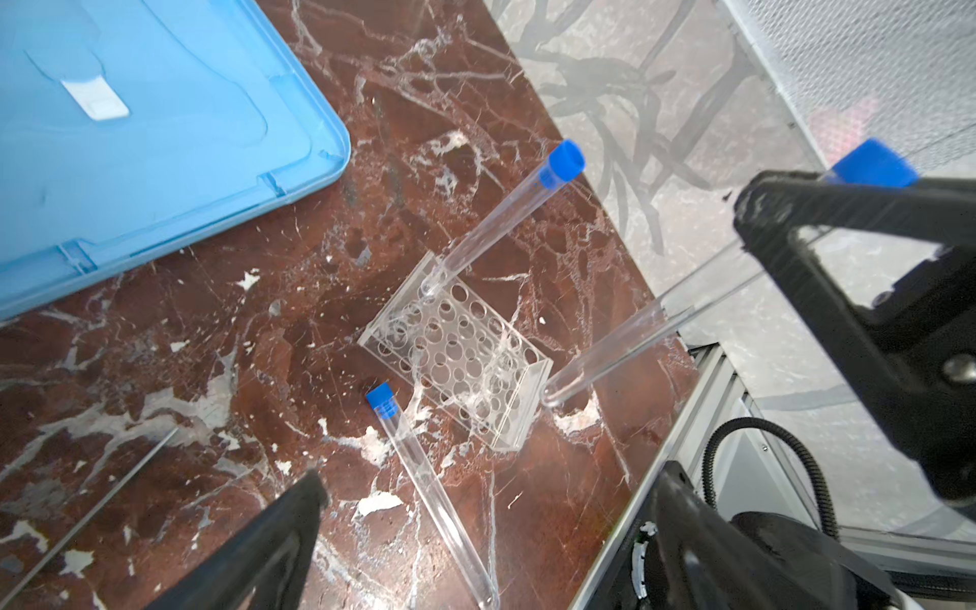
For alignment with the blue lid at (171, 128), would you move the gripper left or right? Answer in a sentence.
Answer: The lateral correction needed for the blue lid at (171, 128) is to the left.
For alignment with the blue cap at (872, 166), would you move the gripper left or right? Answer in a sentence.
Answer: The lateral correction needed for the blue cap at (872, 166) is to the right.
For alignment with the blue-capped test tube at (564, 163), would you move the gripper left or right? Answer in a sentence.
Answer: The lateral correction needed for the blue-capped test tube at (564, 163) is to the right.
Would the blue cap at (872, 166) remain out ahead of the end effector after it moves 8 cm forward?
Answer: Nope
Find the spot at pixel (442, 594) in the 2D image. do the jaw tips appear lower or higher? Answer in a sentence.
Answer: The jaw tips are higher in the 2D image.
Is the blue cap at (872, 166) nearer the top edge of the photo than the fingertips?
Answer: Yep.
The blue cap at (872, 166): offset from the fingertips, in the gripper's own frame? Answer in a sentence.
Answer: Move 4.2 in to the right, 3.0 in up and 1.4 in forward.
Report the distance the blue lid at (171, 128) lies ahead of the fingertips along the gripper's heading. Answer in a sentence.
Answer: Only counting the approach direction, the blue lid at (171, 128) is forward of the fingertip plane by 7.3 in.
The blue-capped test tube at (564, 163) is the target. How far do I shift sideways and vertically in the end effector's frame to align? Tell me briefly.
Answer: Move 1.5 in to the right and 2.8 in up.
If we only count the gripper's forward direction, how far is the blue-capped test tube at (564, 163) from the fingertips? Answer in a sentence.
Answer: Ignoring sideways offset, the blue-capped test tube at (564, 163) is ahead of the fingertips along the tool axis by 4.1 in.
